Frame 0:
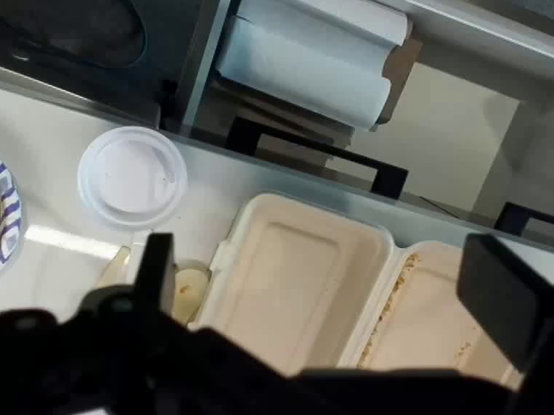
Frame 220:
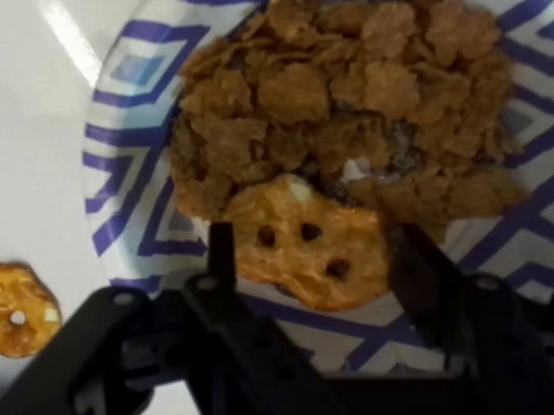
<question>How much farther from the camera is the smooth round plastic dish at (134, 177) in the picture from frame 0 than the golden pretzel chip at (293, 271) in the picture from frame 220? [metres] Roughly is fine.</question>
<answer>0.30 meters</answer>
